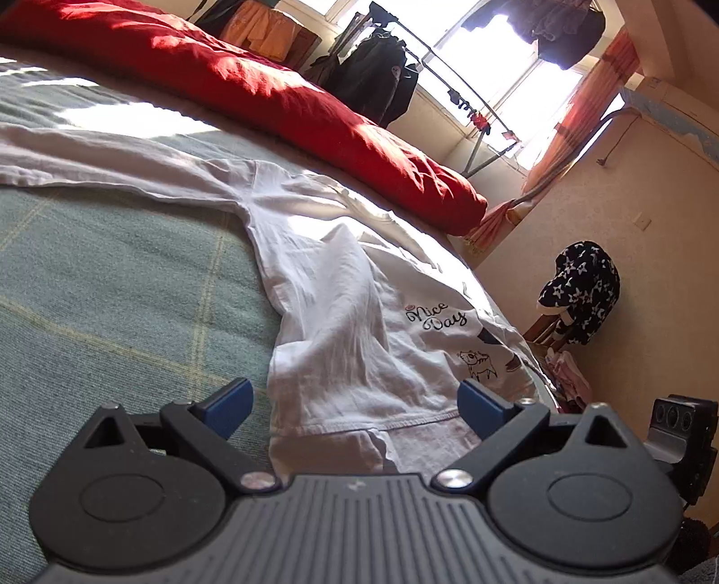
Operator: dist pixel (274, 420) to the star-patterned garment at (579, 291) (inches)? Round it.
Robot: Roughly 55 inches
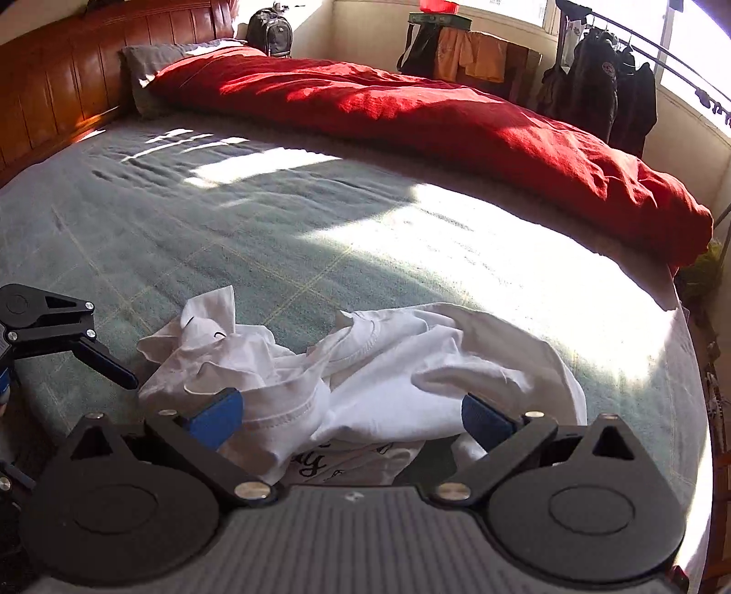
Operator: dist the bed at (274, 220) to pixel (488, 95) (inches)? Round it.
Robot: Roughly 33 inches
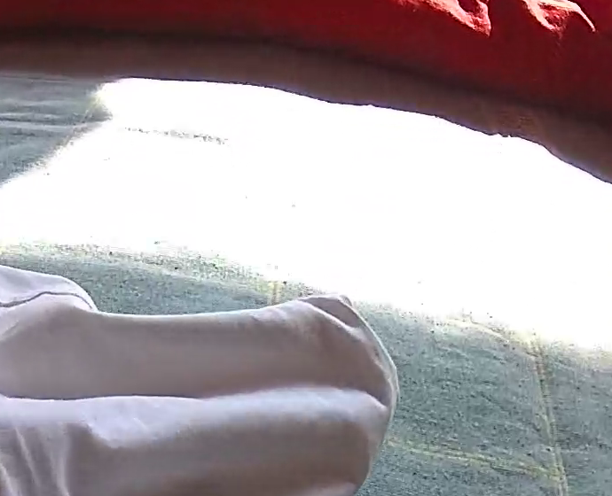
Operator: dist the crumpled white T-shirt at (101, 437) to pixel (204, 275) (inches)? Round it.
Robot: Roughly 9 inches
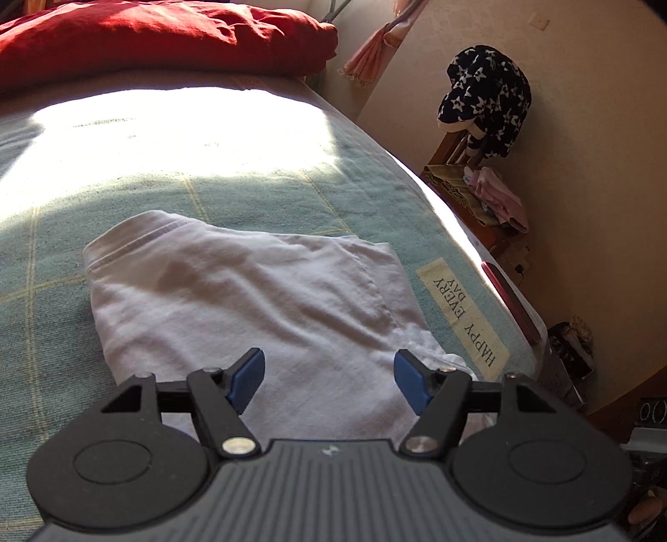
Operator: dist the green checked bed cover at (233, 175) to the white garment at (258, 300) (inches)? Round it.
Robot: Roughly 7 inches
